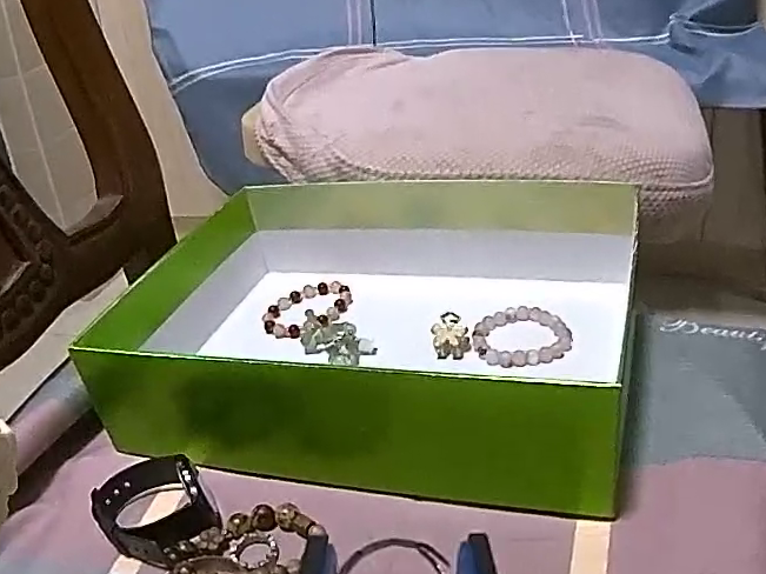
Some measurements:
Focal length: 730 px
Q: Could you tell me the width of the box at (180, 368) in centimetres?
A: 29.6
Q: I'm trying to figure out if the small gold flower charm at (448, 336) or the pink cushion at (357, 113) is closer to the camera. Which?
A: small gold flower charm
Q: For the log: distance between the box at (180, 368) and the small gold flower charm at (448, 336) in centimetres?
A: 15.6
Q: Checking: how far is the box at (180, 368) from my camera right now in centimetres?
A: 32.7
